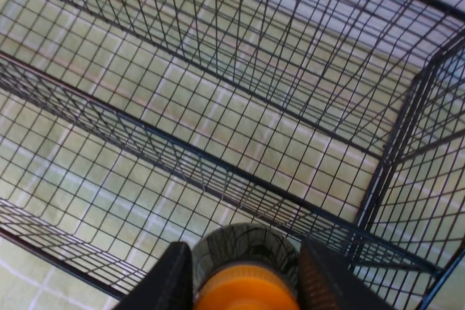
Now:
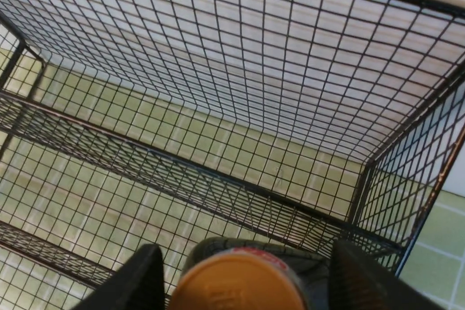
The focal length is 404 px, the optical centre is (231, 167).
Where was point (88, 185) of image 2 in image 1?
[86, 61]
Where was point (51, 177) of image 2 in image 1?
[41, 47]
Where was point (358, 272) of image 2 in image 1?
on the gripper
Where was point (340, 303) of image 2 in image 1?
on the gripper
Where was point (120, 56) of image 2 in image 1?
out of view
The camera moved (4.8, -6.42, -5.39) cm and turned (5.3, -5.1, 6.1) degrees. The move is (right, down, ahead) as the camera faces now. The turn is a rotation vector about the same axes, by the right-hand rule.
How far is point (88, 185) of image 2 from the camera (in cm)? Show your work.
In image 1: (86, 61)
Lens distortion: small
Corrected for the turn = (86, 61) rotated by (-5.3, 5.1, -6.1) degrees = (120, 116)
Disparity in y = 116 - 185 = -69 px
Pixels from centre = 116 - 167 = -51 px
Depth = (focal length * move down - pixels from centre * move ahead) / disparity = (404 * (-6.42) - (-51) * (-5.39)) / (-69) = (-2593.68 - 274.89) / (-69) = -2868.57 / (-69) = 41.6 cm
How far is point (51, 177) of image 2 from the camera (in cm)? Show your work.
In image 1: (41, 47)
Lens distortion: small
Corrected for the turn = (41, 47) rotated by (-5.3, 5.1, -6.1) degrees = (78, 108)
Disparity in y = 108 - 177 = -69 px
Pixels from centre = 108 - 167 = -59 px
Depth = (focal length * move down - pixels from centre * move ahead) / disparity = (404 * (-6.42) - (-59) * (-5.39)) / (-69) = (-2593.68 - 318.01) / (-69) = -2911.69 / (-69) = 42.2 cm
